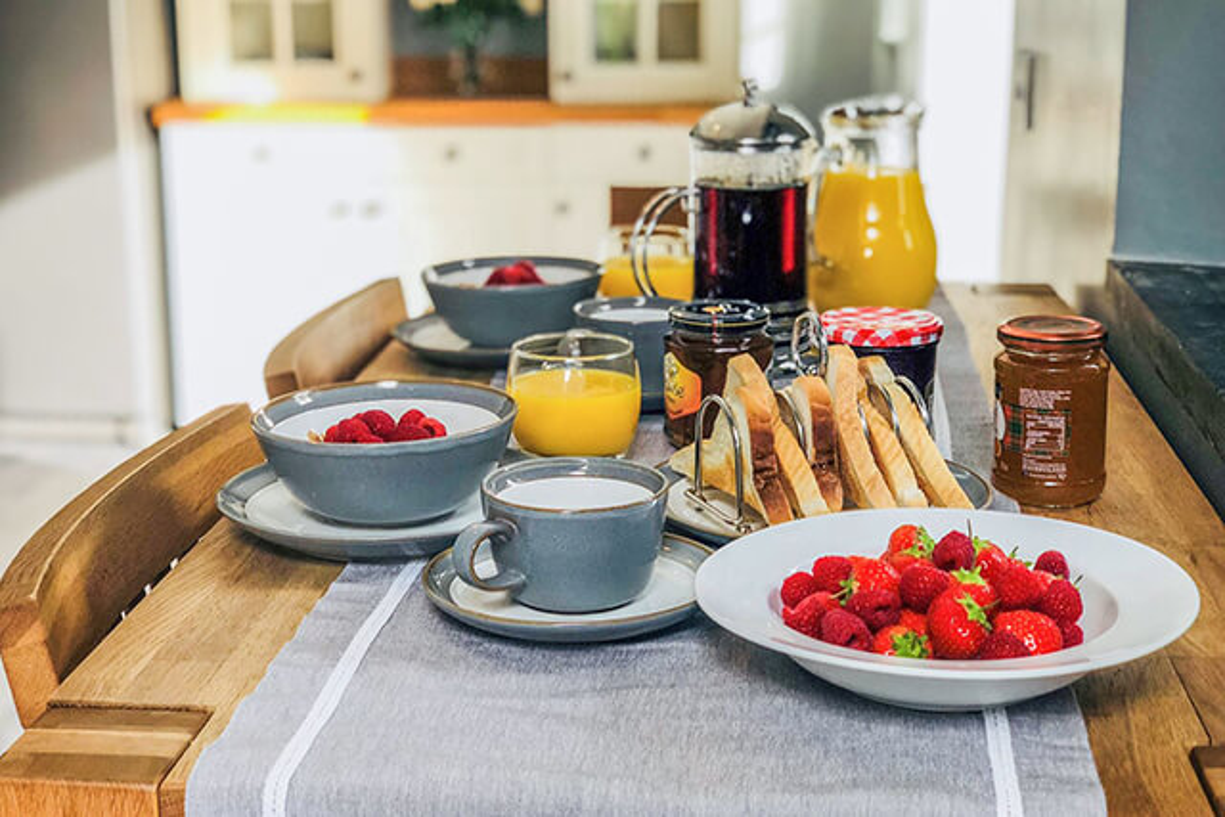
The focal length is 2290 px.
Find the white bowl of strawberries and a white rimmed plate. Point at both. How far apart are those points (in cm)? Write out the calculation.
White bowl of strawberries: at (946, 601), depth ~ 120.2 cm
White rimmed plate: at (1107, 586), depth ~ 128.9 cm
Offset across the image ~ 10.3 cm
Depth offset = 128.9 - 120.2 = 8.7 cm
Distance = sqrt(offset across the image**2 + depth offset**2) = sqrt(10.3**2 + 8.7**2) = 13.5 cm
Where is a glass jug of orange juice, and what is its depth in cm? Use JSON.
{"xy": [871, 209], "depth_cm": 205.2}
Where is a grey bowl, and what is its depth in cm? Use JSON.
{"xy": [389, 462], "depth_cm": 143.3}
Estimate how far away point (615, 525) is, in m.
1.294
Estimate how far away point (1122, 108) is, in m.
2.078
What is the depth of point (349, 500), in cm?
144.2
